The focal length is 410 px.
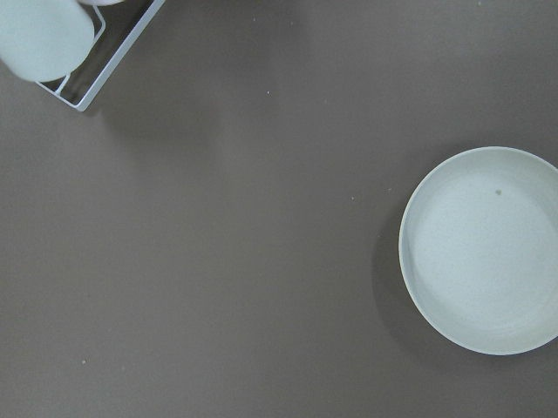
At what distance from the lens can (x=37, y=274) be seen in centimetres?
42.7

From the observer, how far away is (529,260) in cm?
41.7

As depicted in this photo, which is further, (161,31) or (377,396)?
(161,31)

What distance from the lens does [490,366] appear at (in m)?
0.407

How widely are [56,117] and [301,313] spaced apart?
353mm

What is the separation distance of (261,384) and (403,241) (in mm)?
202

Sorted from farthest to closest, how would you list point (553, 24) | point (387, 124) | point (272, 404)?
1. point (553, 24)
2. point (387, 124)
3. point (272, 404)

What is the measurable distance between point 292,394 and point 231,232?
175 millimetres

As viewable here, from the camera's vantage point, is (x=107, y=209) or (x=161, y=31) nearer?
(x=107, y=209)

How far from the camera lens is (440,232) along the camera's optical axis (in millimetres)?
427

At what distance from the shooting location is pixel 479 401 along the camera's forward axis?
0.399 m

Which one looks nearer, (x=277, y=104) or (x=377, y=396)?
(x=377, y=396)

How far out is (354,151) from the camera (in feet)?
1.524

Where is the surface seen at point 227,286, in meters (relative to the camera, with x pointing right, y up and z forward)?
(-0.054, -0.079, 0.426)

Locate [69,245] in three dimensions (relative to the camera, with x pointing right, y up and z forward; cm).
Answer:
(-22.5, -3.6, 43.4)

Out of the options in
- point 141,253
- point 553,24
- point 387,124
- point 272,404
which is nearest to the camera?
point 272,404

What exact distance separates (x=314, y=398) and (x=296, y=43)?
0.400 m

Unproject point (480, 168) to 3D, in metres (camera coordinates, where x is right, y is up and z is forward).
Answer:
(0.215, 0.046, 0.434)

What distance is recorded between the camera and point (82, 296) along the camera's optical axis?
0.422 meters

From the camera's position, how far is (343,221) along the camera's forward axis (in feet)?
1.458

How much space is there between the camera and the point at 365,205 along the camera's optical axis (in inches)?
17.69

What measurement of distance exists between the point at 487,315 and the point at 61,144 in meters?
0.495

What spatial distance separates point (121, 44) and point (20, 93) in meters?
0.134
